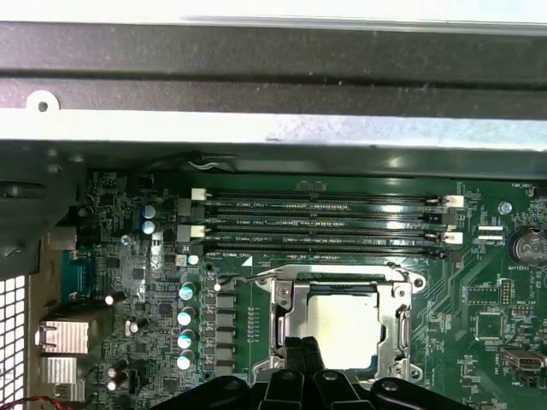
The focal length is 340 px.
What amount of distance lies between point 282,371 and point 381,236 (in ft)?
0.384

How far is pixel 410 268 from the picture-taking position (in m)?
0.204

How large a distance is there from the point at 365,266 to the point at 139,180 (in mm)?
144

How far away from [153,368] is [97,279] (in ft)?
0.209

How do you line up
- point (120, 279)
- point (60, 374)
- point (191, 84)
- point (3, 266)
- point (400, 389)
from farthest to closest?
point (120, 279), point (60, 374), point (3, 266), point (400, 389), point (191, 84)

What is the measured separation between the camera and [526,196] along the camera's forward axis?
204mm

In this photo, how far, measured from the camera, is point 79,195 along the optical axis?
0.535ft

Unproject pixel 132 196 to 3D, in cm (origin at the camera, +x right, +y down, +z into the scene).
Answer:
(-8.5, -0.8, 20.3)

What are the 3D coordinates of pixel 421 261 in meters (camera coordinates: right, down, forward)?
(0.090, 0.032, 0.204)

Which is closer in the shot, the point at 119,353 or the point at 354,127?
the point at 354,127

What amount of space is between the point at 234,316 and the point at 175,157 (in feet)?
0.326

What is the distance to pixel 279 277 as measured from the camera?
0.658 feet

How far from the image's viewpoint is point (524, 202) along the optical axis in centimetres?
20.4

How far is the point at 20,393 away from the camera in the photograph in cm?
16.4

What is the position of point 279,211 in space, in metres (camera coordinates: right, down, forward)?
(0.004, 0.001, 0.202)

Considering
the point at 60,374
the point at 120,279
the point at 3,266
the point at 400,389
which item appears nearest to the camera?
the point at 400,389

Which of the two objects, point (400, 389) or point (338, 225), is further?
point (338, 225)

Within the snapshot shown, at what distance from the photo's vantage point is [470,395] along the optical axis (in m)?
0.205

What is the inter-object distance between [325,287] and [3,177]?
0.159m

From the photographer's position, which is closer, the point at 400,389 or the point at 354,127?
the point at 354,127

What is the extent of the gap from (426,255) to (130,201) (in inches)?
7.11

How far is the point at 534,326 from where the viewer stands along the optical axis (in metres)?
0.205

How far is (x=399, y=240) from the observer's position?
202 mm
